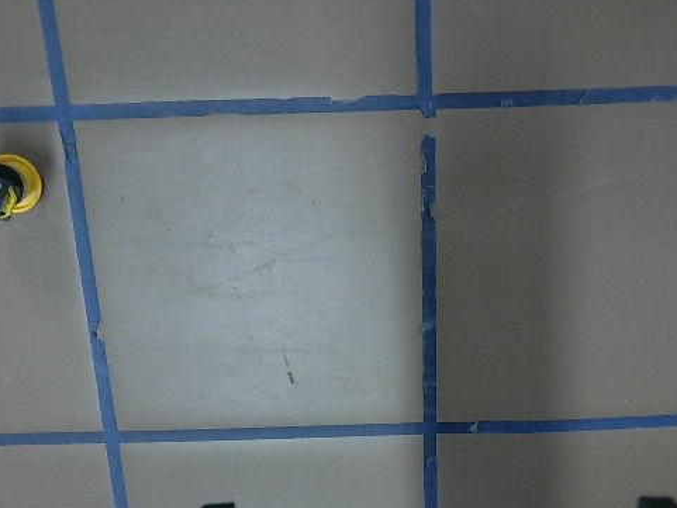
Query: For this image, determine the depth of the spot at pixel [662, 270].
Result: 447 millimeters.
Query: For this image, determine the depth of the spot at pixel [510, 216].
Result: 444 millimeters.
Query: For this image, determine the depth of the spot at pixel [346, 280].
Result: 462 millimeters.
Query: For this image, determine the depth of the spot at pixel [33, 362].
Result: 491 millimeters.
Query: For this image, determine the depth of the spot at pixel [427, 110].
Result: 431 millimeters.
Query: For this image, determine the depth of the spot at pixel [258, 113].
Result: 438 millimeters.
